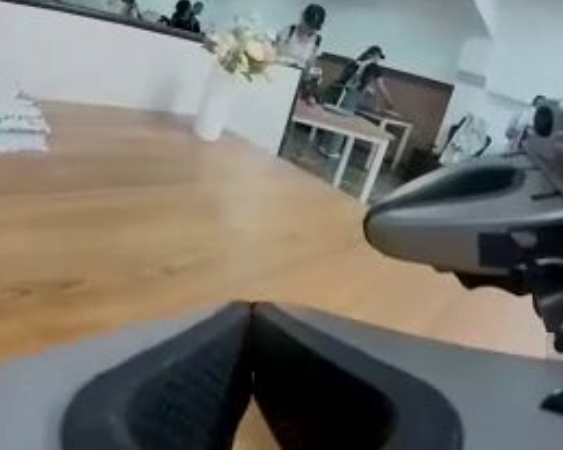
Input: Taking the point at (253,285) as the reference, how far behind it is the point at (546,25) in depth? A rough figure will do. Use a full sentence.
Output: The range offset of the point at (546,25) beyond the point at (253,285) is 257 cm.
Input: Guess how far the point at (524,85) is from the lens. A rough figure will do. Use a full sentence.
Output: The point at (524,85) has a depth from the camera of 330 cm.
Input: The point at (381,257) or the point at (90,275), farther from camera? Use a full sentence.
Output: Depth comparison of the point at (381,257) and the point at (90,275): the farther is the point at (381,257).
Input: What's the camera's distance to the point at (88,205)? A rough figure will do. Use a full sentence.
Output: The image puts the point at (88,205) at a depth of 36 cm.
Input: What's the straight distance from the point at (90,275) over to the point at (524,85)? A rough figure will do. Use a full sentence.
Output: Taking depth into account, the point at (90,275) and the point at (524,85) are 468 cm apart.
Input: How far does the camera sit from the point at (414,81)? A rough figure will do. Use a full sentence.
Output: The point at (414,81) lies at roughly 423 cm from the camera.
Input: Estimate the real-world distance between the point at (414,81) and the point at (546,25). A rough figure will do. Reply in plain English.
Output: Straight-line distance, the point at (414,81) to the point at (546,25): 191 cm.
